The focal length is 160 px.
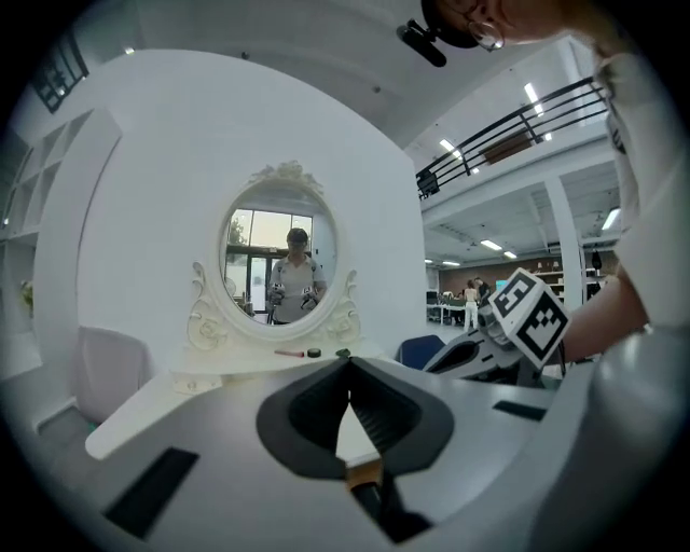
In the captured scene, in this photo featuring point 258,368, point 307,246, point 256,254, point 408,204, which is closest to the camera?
point 258,368

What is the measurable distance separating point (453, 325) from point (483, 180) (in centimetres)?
436.1

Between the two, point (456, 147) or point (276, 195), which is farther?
point (456, 147)

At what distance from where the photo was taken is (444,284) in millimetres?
4965

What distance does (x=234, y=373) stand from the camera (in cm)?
36.3

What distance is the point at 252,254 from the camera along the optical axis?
54.4 cm

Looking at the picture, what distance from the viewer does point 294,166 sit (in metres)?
0.57

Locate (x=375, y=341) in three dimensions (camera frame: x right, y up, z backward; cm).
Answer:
(14.0, -30.1, -71.4)

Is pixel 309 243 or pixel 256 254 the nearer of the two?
pixel 256 254

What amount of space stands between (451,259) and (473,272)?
948mm

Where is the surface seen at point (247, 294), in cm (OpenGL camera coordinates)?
(-34.7, -6.7, -52.6)

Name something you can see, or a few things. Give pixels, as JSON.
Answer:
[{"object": "oval mirror", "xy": [281, 258]}]

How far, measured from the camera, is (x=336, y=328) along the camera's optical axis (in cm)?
62.0

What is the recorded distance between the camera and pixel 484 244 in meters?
3.39

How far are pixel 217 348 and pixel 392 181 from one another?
112.3 cm

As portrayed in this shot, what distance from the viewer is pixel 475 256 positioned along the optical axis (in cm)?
431.3

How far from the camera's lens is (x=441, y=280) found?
198.28 inches

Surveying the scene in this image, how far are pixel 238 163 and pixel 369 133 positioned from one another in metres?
0.77
